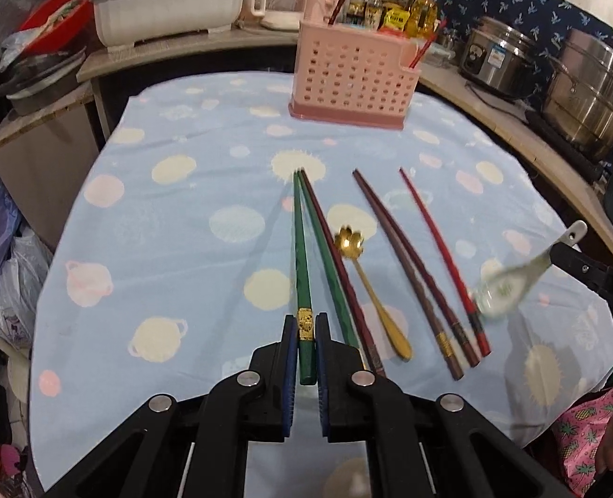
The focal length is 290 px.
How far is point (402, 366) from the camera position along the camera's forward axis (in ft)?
0.601

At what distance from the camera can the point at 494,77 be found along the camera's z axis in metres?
0.666

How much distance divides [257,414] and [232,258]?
0.545ft

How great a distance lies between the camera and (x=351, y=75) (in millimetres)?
350

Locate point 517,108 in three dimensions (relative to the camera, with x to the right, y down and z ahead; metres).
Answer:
(0.718, -0.476, 0.701)

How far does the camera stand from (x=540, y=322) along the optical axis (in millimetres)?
218

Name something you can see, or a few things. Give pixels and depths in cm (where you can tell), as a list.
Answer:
- gold spoon [371, 290]: 22.2 cm
- green chopstick [302, 271]
- pink perforated utensil basket [352, 74]: 34.5 cm
- white dish tub [164, 8]
- red chopstick [443, 250]: 25.7 cm

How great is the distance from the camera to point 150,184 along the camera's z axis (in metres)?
0.265

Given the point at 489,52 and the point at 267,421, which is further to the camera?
the point at 489,52

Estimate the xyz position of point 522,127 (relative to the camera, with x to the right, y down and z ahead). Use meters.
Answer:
(0.573, -0.321, 0.556)

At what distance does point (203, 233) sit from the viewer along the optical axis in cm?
23.4

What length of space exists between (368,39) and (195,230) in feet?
1.055

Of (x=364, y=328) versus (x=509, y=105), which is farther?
(x=509, y=105)

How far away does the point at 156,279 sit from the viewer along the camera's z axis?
20.0 centimetres

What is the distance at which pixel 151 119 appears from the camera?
352 millimetres

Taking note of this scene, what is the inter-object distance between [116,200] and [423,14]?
3.811 feet

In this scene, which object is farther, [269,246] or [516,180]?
[516,180]

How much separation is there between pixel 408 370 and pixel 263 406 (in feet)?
0.477
